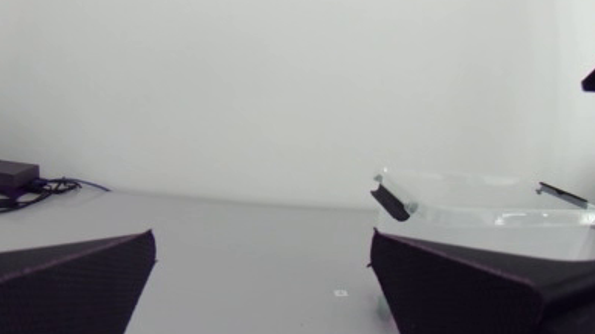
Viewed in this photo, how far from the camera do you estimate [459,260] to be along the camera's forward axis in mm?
72

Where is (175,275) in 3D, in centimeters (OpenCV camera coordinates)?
(-16.8, 15.5, 44.5)

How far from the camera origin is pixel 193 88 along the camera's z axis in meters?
0.739

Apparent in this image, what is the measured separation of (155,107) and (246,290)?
1.635ft

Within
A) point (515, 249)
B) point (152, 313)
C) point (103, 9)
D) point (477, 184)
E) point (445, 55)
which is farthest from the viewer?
point (445, 55)

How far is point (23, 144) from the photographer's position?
2.288 feet

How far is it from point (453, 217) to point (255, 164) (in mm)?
572

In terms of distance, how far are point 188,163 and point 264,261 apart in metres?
0.353

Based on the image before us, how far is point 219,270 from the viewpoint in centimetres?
47.9

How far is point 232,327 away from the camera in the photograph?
35.7 cm

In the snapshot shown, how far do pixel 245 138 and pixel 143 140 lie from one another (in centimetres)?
24.2

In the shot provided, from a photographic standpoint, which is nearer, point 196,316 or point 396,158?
point 196,316

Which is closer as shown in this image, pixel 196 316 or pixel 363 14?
pixel 196 316

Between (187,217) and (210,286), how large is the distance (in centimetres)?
25.9

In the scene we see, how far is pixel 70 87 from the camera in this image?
2.270 ft

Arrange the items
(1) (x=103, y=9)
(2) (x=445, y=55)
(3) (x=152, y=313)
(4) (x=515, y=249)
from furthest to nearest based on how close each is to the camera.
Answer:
(2) (x=445, y=55), (1) (x=103, y=9), (3) (x=152, y=313), (4) (x=515, y=249)

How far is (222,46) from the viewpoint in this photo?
729 millimetres

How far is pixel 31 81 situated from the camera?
26.34 inches

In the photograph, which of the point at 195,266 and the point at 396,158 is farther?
the point at 396,158

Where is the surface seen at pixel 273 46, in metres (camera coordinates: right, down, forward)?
(-0.050, -0.273, 0.745)

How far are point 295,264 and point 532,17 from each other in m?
1.006

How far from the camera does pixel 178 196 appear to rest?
2.577 feet

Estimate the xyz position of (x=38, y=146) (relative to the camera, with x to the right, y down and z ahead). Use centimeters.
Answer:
(-66.5, -4.7, 70.6)
